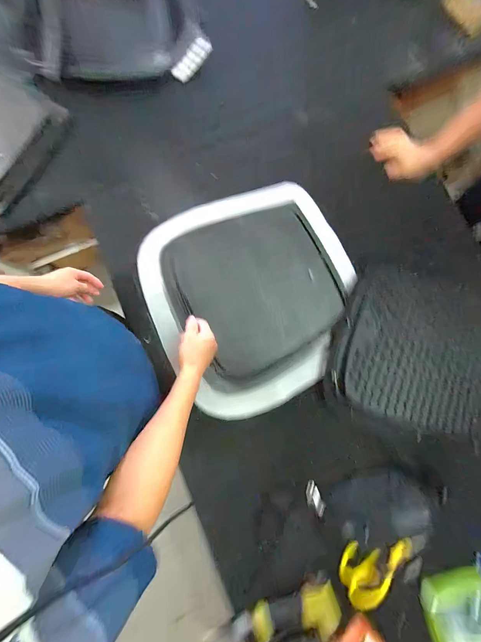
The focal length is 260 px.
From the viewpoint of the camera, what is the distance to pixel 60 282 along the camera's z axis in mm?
687

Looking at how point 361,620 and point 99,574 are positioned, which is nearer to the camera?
point 99,574

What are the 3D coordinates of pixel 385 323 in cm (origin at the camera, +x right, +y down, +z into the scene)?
(35.6, 0.1, 64.8)

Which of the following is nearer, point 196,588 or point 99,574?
point 99,574

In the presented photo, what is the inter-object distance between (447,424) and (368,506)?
266 mm

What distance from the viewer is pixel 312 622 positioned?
23.16 inches

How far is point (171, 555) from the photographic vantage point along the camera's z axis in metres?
0.64

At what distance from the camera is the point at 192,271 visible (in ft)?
2.49

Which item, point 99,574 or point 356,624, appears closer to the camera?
point 99,574

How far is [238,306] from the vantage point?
2.507 ft

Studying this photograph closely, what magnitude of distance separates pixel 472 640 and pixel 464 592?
7.3 centimetres

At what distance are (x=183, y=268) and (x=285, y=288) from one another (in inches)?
11.69

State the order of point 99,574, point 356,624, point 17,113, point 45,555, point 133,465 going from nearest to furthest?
1. point 45,555
2. point 99,574
3. point 133,465
4. point 356,624
5. point 17,113

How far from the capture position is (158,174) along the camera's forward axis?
965mm

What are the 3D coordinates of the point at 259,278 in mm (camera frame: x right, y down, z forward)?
(57, -128, 753)

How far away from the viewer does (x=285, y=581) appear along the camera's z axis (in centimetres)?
61.6

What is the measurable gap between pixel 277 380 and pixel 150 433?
1.108 feet

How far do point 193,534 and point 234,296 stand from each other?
1.952 ft

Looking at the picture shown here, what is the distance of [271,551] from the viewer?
2.070ft

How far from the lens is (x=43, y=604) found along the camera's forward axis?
0.676 ft

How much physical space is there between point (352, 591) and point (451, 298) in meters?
0.72

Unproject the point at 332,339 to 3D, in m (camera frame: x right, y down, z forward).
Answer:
(0.234, 0.041, 0.674)

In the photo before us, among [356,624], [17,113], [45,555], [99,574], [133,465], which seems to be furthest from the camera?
[17,113]
